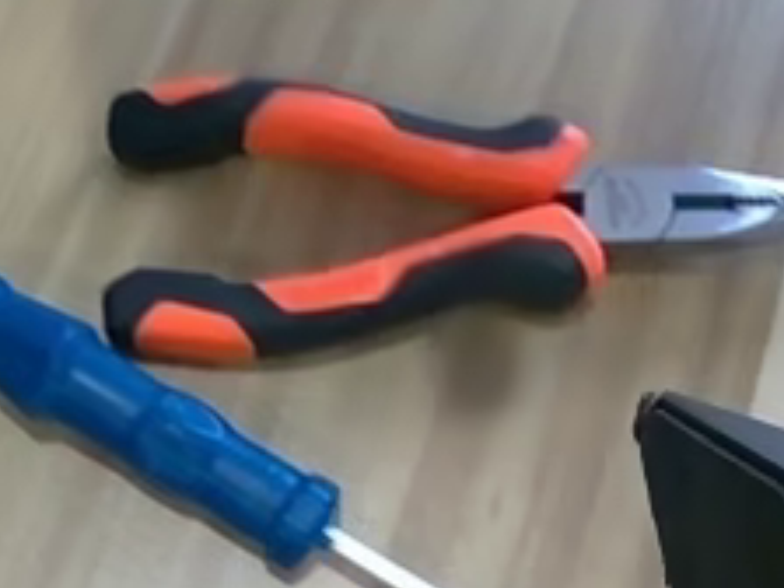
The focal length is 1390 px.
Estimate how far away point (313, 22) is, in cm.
30.8
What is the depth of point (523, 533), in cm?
26.7
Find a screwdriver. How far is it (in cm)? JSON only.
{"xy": [33, 355], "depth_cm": 26.7}
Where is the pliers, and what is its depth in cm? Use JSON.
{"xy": [533, 257], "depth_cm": 27.0}
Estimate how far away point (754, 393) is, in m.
0.276
